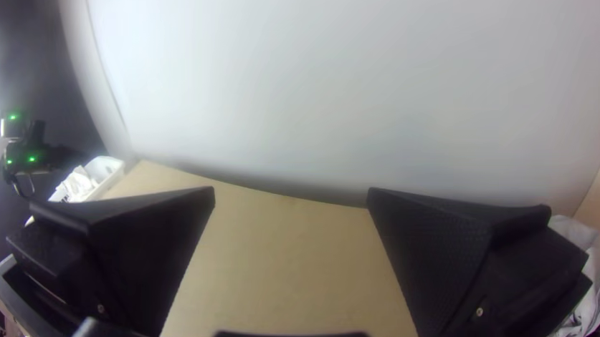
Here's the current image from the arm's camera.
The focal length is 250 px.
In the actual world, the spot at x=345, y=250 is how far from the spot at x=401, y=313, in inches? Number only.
6
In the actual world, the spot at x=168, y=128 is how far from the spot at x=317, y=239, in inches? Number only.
26
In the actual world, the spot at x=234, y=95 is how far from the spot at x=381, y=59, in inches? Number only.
14
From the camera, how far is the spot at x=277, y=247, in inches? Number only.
18
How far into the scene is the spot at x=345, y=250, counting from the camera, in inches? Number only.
17
